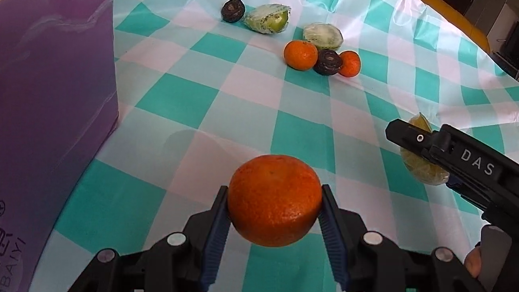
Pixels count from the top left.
Measured across, the orange at pixel (273,193) comes to 4.0 cm.
For the orange at pixel (273,193) versus the orange-yellow fruit at pixel (351,64), closer to the camera is the orange.
